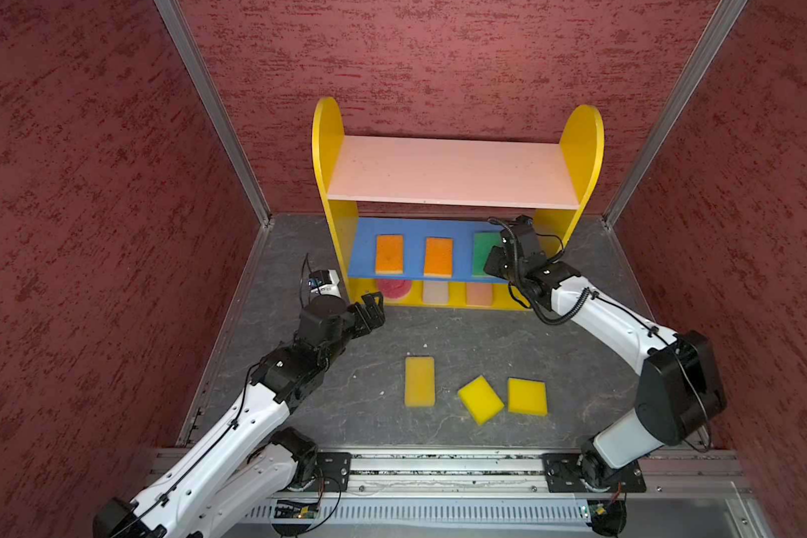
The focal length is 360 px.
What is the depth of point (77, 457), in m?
0.590
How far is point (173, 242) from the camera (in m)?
0.816
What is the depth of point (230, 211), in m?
1.062
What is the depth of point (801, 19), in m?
0.653
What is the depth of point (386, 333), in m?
0.962
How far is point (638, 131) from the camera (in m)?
1.038
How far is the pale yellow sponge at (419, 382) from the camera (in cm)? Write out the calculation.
Edges: (419, 356), (419, 407)
Real size ≈ 11.7 cm
Size in the image = 407 - 356 = 51 px
Depth = focal length · real size / size in the image = 360 · 11.7 / 51 = 82.6 cm
